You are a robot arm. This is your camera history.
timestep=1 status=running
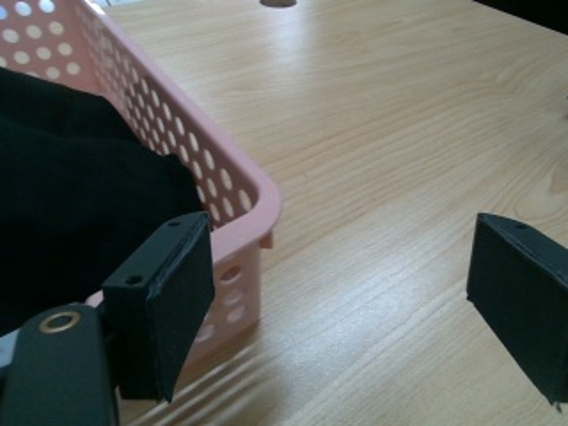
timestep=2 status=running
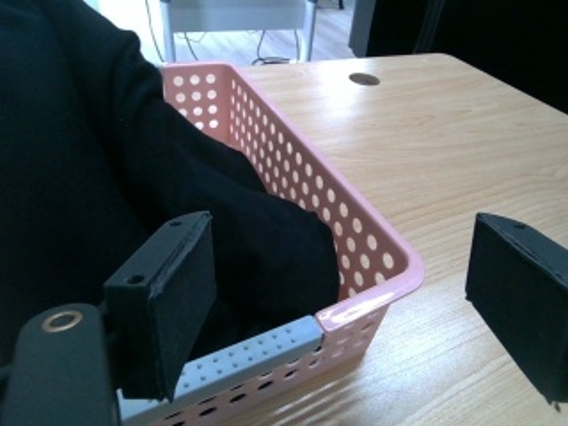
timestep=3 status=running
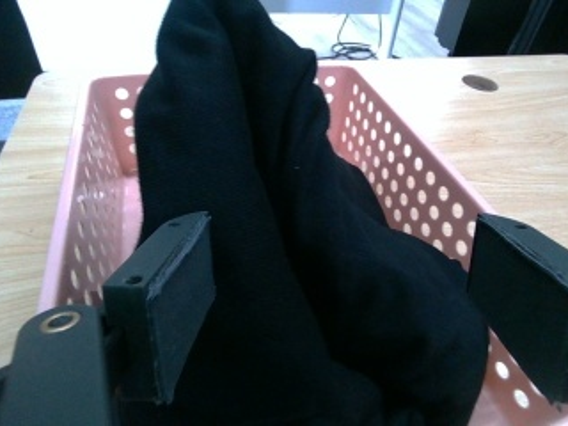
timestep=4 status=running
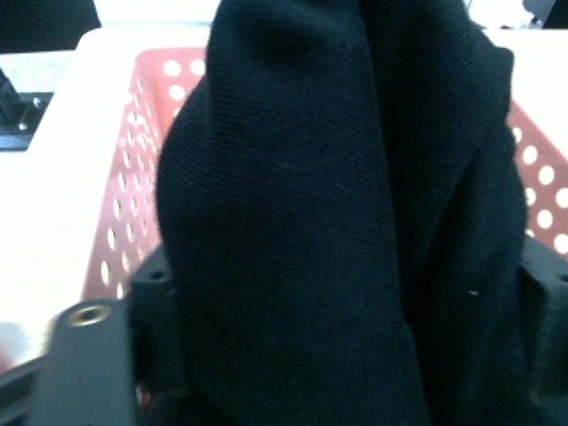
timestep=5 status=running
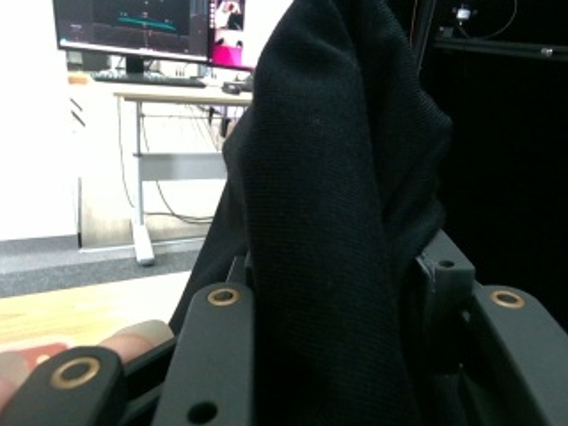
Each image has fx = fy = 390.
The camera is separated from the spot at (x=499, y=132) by 1274 millimetres.
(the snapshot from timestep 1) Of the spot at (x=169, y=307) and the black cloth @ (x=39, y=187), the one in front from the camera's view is the spot at (x=169, y=307).
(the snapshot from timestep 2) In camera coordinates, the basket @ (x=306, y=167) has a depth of 267 millimetres.
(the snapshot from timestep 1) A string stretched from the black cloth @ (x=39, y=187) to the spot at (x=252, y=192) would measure 71 millimetres.
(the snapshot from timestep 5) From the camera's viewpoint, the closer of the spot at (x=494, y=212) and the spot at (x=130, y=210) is the spot at (x=494, y=212).
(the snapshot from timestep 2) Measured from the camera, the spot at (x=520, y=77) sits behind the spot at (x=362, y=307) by 1204 millimetres.
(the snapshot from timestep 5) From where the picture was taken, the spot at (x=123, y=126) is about 1879 millimetres away.
